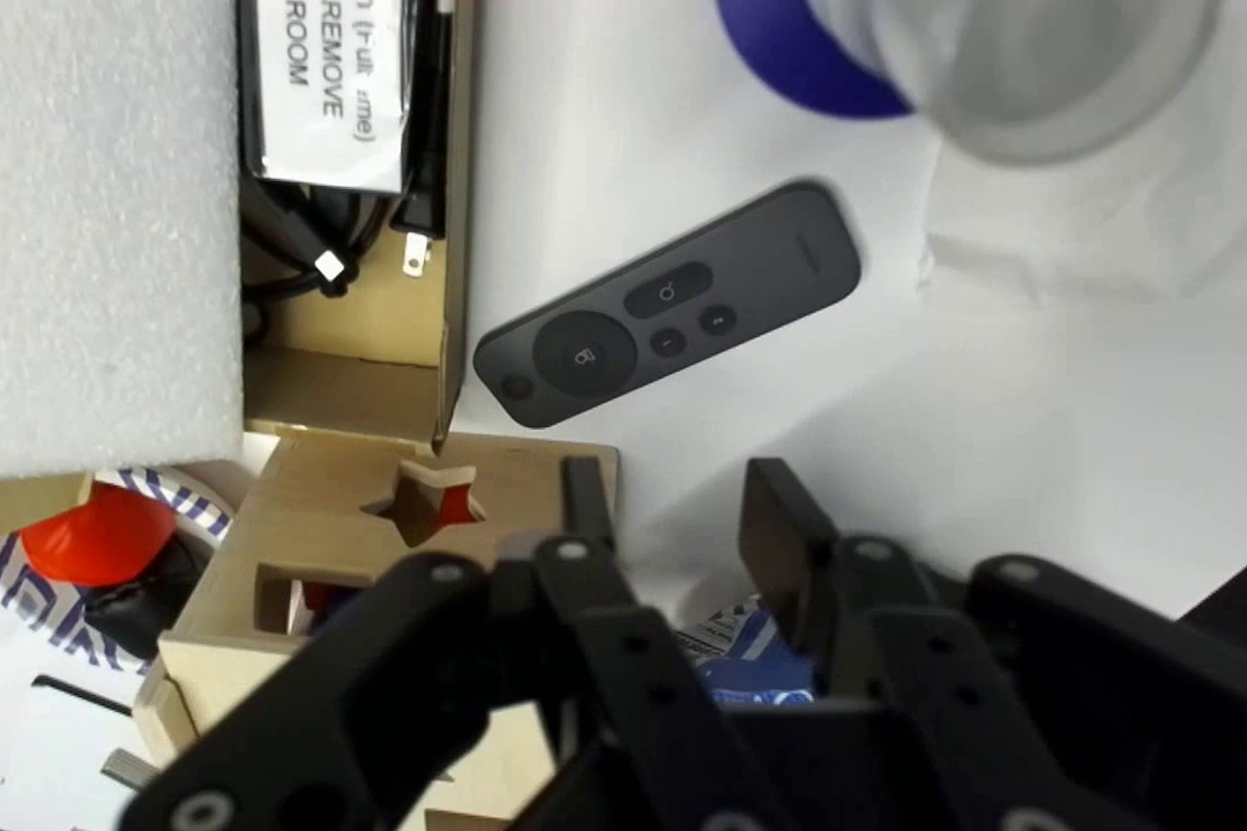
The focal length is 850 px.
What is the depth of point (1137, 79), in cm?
24.0
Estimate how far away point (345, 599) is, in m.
0.312
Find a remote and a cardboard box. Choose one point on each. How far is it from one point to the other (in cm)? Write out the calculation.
Remote: pixel (667, 302), depth: about 30.2 cm
Cardboard box: pixel (344, 390), depth: about 32.3 cm
Gap across the image: about 12.3 cm
Depth gap = 32.3 - 30.2 = 2.1 cm
Straight-line distance = sqrt(gap across the image^2 + depth gap^2) = sqrt(12.3^2 + 2.1^2) = 12.5 cm
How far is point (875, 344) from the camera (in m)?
0.307
